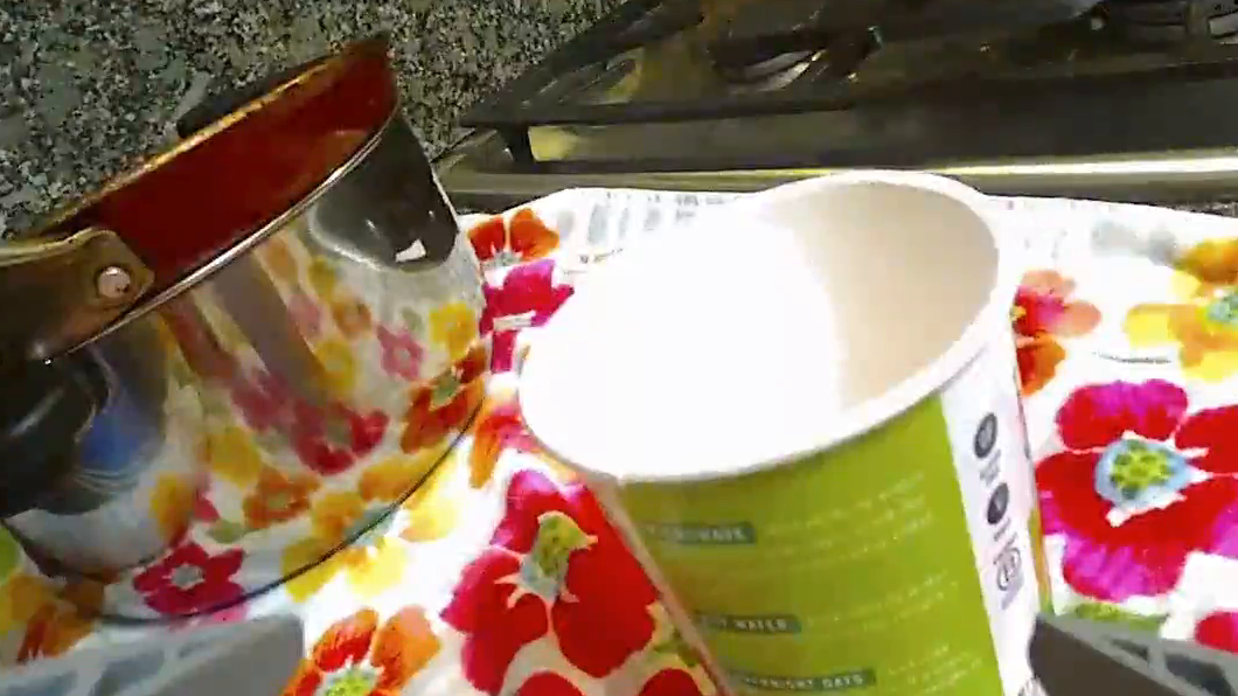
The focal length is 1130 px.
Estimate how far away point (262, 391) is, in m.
0.321
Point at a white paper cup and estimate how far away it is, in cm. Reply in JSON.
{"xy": [802, 458], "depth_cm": 15.7}
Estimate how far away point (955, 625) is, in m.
0.182
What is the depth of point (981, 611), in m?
0.183
